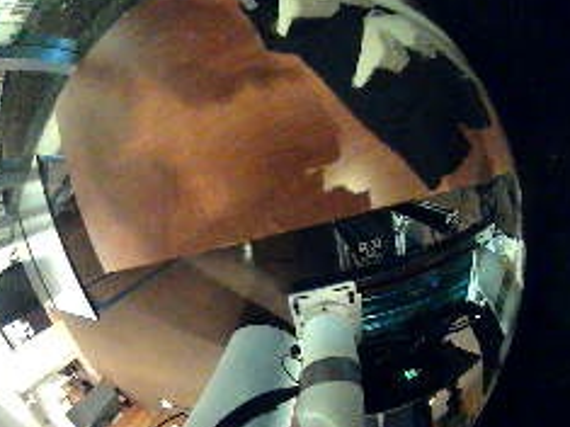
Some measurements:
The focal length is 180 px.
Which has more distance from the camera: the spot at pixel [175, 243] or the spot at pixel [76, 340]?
The farther one is the spot at pixel [76, 340].
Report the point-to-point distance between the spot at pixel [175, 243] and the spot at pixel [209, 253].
About 83.9 centimeters apart.
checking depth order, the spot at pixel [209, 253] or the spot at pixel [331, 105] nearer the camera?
the spot at pixel [331, 105]
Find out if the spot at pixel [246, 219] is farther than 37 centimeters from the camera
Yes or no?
No.
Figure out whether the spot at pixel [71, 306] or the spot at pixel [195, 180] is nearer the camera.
The closer one is the spot at pixel [195, 180].
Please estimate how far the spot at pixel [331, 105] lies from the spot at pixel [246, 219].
I'd say 20.4 centimeters.
